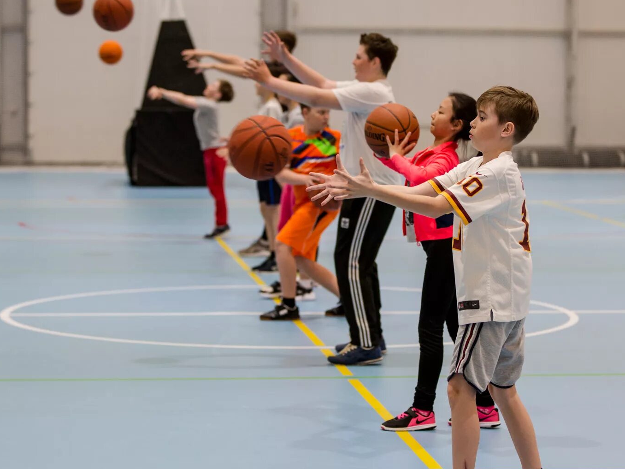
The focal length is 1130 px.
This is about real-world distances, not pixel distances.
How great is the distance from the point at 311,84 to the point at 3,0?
19.3m

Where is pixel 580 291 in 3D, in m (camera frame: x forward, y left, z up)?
(9.93, -2.36, -0.50)

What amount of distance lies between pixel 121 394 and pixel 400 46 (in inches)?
789

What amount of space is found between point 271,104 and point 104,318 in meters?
3.29

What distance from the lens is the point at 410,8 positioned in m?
25.5

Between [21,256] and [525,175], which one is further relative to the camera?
[525,175]

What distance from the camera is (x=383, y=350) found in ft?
23.9

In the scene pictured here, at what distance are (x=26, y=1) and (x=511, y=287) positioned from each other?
22.1m

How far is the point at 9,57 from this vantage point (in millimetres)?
24939

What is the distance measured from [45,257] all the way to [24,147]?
1390 cm

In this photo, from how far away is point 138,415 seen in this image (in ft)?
19.0

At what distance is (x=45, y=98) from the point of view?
24.7 m

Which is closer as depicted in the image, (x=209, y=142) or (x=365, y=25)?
(x=209, y=142)

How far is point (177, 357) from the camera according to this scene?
7.21 metres

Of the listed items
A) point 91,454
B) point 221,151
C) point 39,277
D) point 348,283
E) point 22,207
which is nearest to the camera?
point 91,454

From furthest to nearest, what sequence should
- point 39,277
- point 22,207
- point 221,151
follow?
point 22,207 → point 221,151 → point 39,277

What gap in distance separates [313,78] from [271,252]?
4.32 metres

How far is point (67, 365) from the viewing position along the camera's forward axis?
273 inches

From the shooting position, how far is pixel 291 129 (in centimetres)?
937

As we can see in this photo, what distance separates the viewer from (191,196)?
744 inches

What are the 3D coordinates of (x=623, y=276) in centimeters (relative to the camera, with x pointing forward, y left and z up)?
(1073, -296, -40)

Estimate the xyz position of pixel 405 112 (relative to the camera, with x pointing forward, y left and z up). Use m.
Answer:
(5.96, -0.49, 0.64)

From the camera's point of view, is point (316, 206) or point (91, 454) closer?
point (91, 454)
